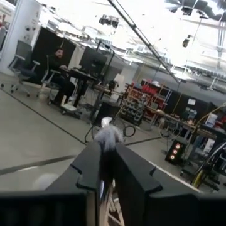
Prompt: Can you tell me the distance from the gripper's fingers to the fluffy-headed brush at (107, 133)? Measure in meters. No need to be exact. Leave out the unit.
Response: 0.01

